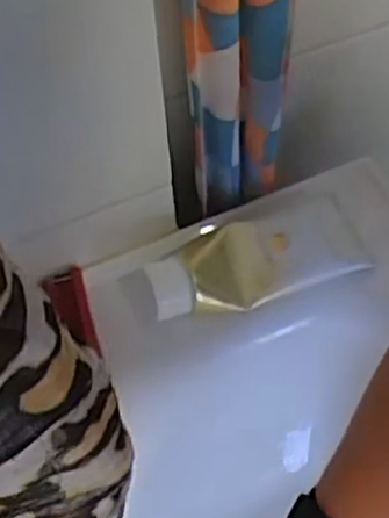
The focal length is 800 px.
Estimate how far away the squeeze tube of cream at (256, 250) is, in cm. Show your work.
Edge pixels: (150, 290), (355, 233)
True size: about 16.2 cm
Size in pixels = sqrt((355 - 150)^2 + (290 - 233)^2) = 213 px
Distance = focal length * true size / size in pixels = 800 * 16.2 / 213 = 60.8 cm
